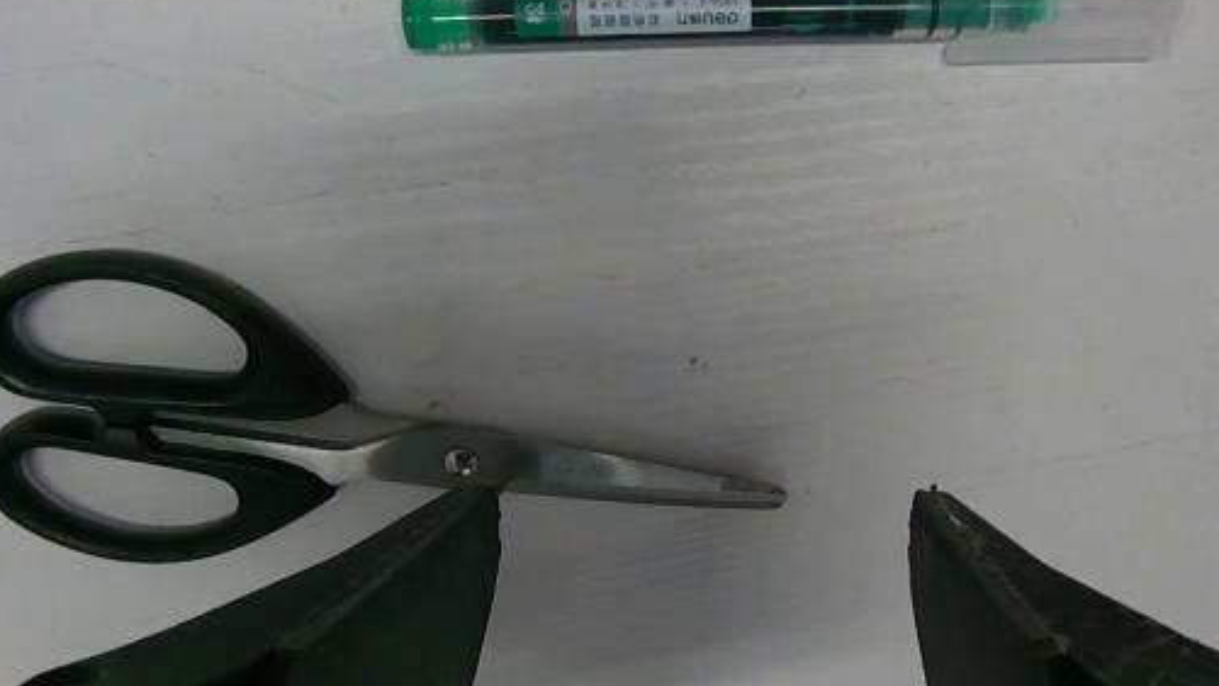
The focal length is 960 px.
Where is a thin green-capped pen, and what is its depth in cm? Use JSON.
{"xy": [1052, 18], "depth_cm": 18.0}
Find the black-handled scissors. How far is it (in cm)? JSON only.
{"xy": [273, 429], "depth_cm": 18.6}
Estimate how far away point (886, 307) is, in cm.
20.3
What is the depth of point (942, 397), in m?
0.215
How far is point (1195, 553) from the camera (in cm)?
24.8
